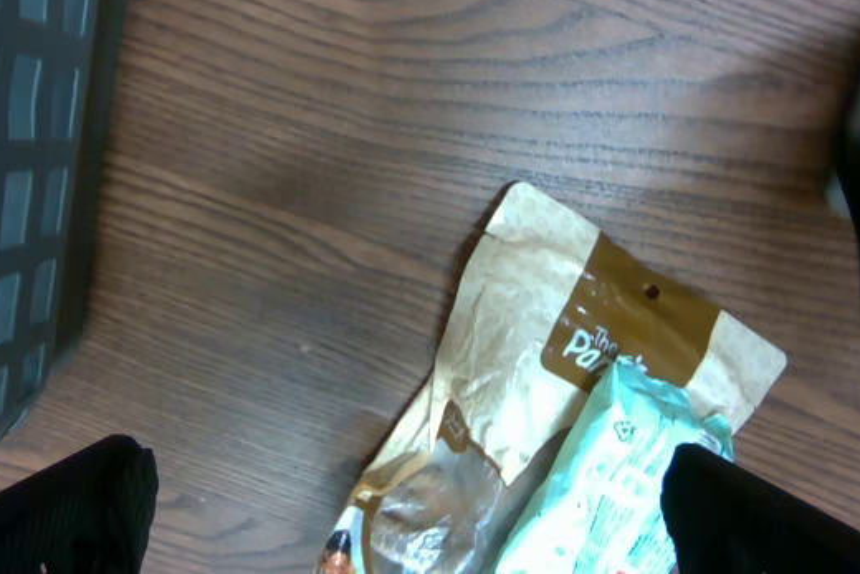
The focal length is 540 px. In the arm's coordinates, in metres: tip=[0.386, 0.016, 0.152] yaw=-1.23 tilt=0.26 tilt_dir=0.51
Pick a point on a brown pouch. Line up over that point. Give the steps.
Brown pouch: pixel (563, 306)
Where the gripper would land: (415, 283)
Gap right in the image: about 0.062 m
Gap up in the image: about -0.003 m
Image right, in the arm's axes = (cos(yaw), sin(yaw)) = (cos(-1.23), sin(-1.23)) = (0.334, -0.942)
Image up, in the arm's axes = (-sin(yaw), cos(yaw)) = (0.942, 0.334)
Move = gap right * image right + gap up * image up = 0.062 * (0.334, -0.942) + (-0.003) * (0.942, 0.334) = (0.018, -0.059) m
New position = tip + move = (0.386, 0.016) + (0.018, -0.059) = (0.404, -0.043) m
Length of the move = sqrt(0.018^2 + (-0.059)^2) = 0.062 m
Lined up before moving (within 0.02 m)? 0.062 >= 0.02, so no
